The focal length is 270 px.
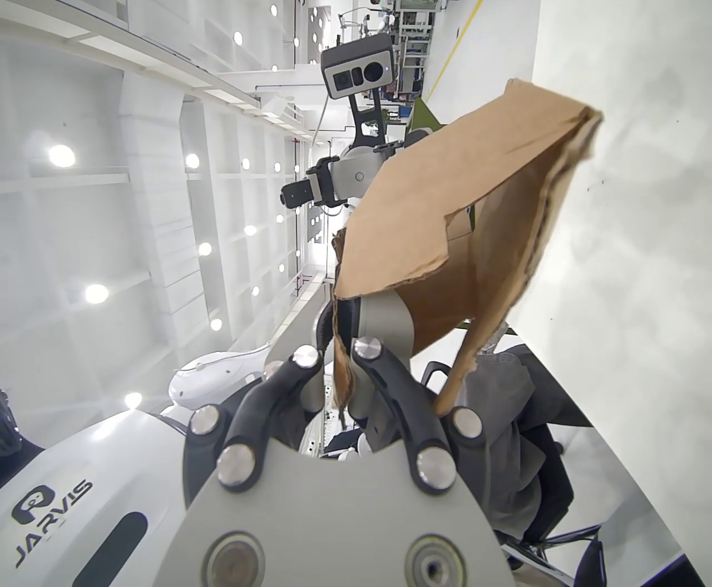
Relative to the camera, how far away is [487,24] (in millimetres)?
2008

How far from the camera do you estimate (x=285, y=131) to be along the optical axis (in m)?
5.960

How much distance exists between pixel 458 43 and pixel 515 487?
3877mm

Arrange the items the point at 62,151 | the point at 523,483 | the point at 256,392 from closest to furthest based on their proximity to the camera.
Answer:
the point at 256,392, the point at 523,483, the point at 62,151

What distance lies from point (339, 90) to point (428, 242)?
245 mm

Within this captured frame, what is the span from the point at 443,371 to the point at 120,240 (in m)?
4.300

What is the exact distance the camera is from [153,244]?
12.051 feet

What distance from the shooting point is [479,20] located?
2174 millimetres

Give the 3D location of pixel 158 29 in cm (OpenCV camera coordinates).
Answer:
(-248.9, -331.8, 324.7)

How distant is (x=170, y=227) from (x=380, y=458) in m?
4.677

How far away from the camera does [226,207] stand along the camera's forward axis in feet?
15.192

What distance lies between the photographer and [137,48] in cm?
286.1

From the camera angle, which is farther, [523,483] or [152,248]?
[152,248]

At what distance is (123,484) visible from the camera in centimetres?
21.8

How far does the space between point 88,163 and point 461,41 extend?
4.543 meters

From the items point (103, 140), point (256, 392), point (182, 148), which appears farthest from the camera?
point (182, 148)

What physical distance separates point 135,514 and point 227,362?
24.1 centimetres

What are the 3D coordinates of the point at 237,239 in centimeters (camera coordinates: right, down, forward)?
(-200.1, -72.0, 488.7)

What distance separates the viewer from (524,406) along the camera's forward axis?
0.536m

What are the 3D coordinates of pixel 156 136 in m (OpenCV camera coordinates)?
(-2.646, -1.979, 3.595)

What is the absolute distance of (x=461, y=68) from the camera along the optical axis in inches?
104.79

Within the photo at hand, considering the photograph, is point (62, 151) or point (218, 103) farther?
point (218, 103)

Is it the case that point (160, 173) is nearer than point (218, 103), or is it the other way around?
point (160, 173)
